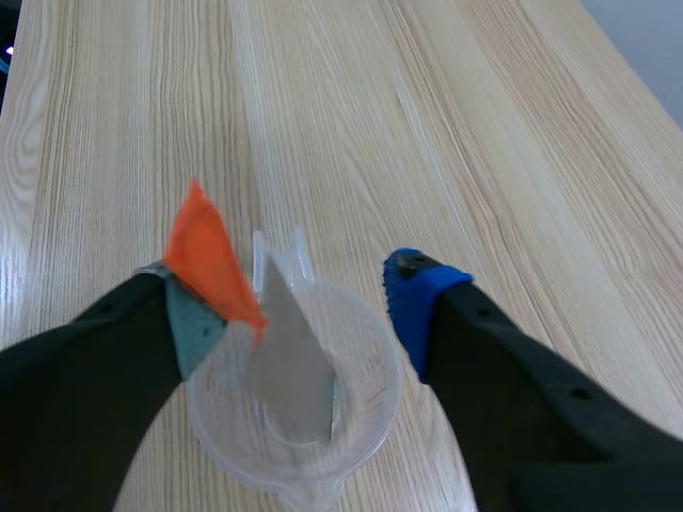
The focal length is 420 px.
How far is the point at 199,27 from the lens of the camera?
1.369 feet

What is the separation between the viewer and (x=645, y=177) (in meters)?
0.36

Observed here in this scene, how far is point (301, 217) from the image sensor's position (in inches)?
12.64

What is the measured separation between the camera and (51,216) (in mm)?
308

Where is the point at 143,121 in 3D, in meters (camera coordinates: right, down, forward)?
(-0.176, -0.114, 0.356)

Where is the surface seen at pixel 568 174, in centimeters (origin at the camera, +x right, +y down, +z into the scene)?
(18.9, -6.8, 35.5)

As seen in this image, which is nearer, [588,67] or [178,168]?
[178,168]

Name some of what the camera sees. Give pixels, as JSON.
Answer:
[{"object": "strip", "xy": [289, 368]}]

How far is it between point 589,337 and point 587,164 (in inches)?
6.29

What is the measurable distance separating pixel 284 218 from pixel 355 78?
0.17 metres

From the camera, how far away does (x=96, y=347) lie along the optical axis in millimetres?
64

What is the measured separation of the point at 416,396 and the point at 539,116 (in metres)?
0.28

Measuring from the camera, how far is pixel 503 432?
64 millimetres

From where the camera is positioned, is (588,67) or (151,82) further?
(588,67)

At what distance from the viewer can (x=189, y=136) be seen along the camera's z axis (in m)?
0.35

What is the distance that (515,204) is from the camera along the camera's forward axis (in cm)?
33.8

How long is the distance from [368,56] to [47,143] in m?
0.30

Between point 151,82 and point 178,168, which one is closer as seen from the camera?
point 178,168
